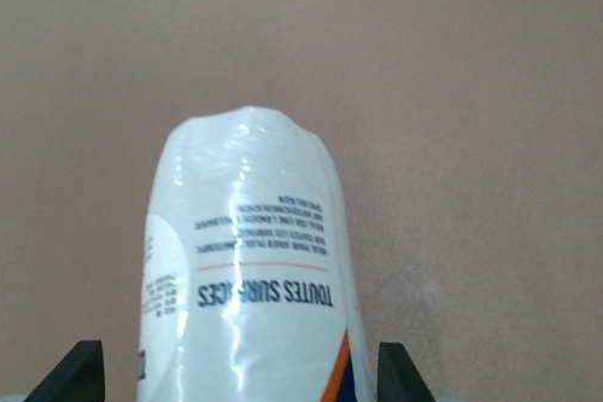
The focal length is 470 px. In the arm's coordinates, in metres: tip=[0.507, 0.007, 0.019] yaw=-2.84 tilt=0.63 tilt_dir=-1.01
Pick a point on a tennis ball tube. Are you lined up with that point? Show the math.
Tennis ball tube: at (249, 307)
Spot straight below the gripper: (240, 369)
Error right in the picture ≈ 0.013 m
Error up in the picture ≈ 0.008 m
Picture right, in the arm's axes = (cos(yaw), sin(yaw)) = (cos(-2.84), sin(-2.84)) = (-0.955, -0.297)
Picture up, in the arm's axes = (-sin(yaw), cos(yaw)) = (0.297, -0.955)
Move = error right × picture right + error up × picture up = 0.013 × (-0.955, -0.297) + 0.008 × (0.297, -0.955) = (-0.010, -0.012) m
Target = tip + move = (0.507, 0.007) + (-0.010, -0.012) = (0.497, -0.005) m
Distance to move = √((-0.010)² + (-0.012)²) = 0.016 m
Lined up (within 0.02 m)? 0.016 < 0.02, so yes
